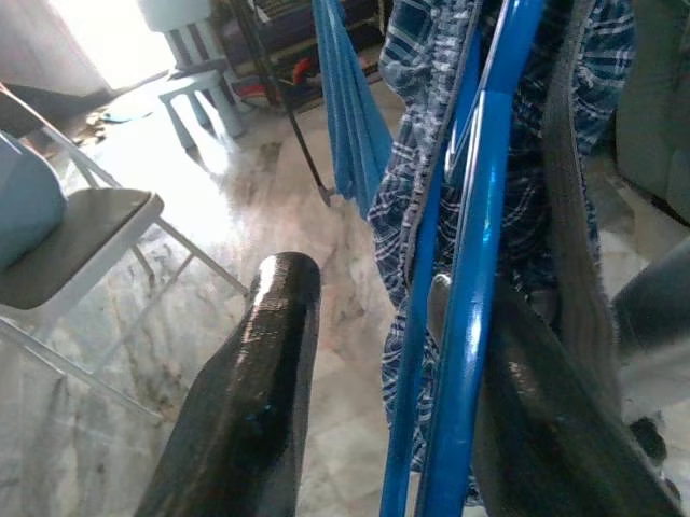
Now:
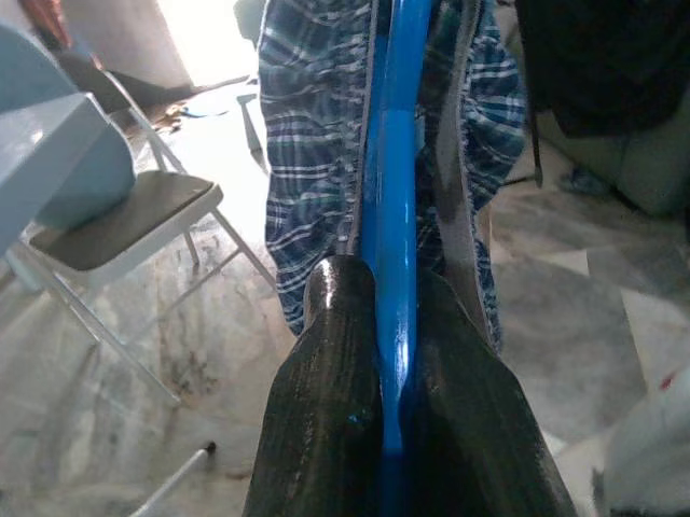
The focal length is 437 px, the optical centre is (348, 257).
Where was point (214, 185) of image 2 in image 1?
[152, 195]
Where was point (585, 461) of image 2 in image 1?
hidden
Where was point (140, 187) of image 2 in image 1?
[74, 209]
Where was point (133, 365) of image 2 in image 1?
[105, 391]
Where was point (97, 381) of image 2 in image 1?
[71, 415]
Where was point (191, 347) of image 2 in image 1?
[162, 361]
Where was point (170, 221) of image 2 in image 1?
[114, 239]
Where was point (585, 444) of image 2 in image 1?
hidden
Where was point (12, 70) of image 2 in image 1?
out of view
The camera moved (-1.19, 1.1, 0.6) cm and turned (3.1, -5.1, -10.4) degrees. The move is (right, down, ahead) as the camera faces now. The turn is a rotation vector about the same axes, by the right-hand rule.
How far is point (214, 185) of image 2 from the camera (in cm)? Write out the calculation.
Match in image 1: (152, 195)
Lens distortion: small
Corrected for the turn = (152, 195) rotated by (-3.1, 5.1, 10.4) degrees = (210, 191)
Parallax in y = 191 - 185 = 6 px, too small to triangulate
Depth ≈ 100.2 cm
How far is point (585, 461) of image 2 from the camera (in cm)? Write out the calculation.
Match in image 1: hidden, so can't triangulate
Depth ≈ 78.0 cm
